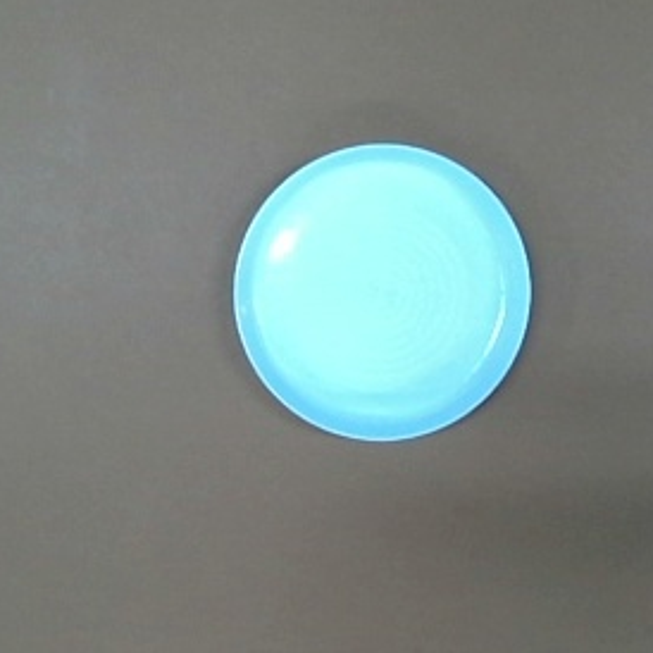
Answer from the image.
**To pick up the light blue plate, how wide is it across?
1) 18.6 cm 2) 9.4 cm**
1)

**From the camera, how far is the light blue plate?
1) 110.6 cm 2) 59.2 cm 3) 206.6 cm**
2)

